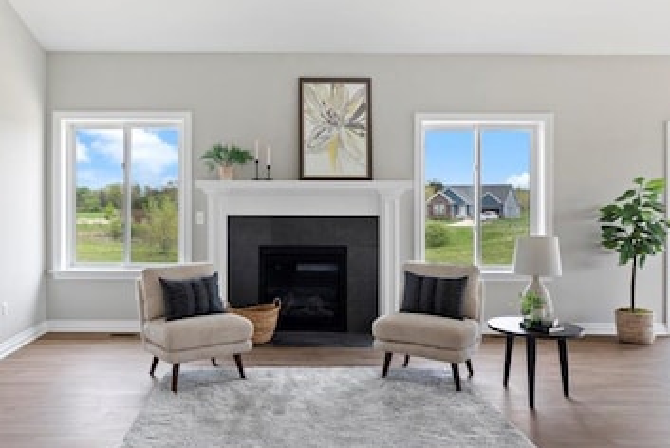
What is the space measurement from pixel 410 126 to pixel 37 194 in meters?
3.79

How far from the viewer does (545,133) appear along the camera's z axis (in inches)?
242

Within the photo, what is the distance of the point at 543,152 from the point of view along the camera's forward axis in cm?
617

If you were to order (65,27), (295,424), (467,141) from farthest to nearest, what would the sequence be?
1. (467,141)
2. (65,27)
3. (295,424)

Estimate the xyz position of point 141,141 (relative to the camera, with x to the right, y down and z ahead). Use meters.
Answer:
(-2.03, -0.86, 5.89)

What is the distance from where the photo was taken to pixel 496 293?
617 cm

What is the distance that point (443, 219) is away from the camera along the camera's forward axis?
621 cm

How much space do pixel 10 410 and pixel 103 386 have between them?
66cm

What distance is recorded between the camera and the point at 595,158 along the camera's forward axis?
620cm

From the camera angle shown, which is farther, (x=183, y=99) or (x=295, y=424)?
(x=183, y=99)

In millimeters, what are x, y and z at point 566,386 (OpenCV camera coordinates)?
(1551, 1097, 4214)

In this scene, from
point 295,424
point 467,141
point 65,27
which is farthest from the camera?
point 467,141

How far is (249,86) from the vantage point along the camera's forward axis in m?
5.81

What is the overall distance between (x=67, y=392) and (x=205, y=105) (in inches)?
120

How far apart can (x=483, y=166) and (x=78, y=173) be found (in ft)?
13.8

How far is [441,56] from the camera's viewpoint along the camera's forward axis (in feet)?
19.7

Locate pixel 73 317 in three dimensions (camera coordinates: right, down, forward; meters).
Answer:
(-2.68, 0.96, 5.74)

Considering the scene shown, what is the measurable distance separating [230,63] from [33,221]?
97.9 inches

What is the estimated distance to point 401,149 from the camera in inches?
236

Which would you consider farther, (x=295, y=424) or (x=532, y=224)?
(x=532, y=224)

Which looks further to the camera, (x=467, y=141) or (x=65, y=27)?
(x=467, y=141)

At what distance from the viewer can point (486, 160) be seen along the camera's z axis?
624 centimetres

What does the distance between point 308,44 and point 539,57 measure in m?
2.36
